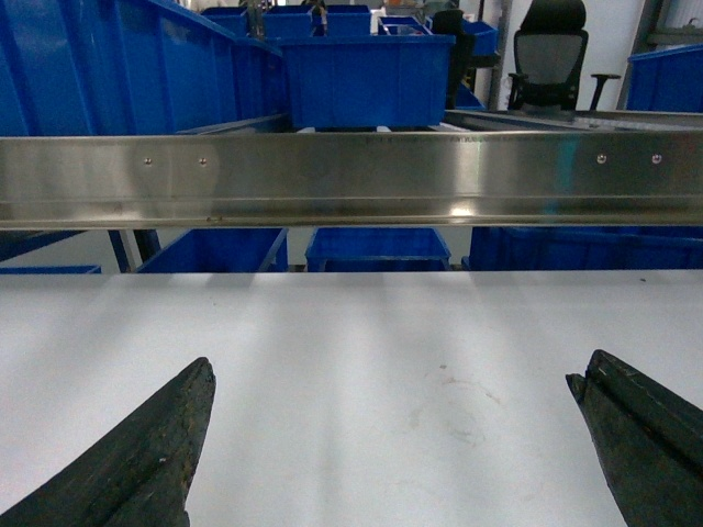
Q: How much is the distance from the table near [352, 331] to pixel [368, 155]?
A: 0.182 m
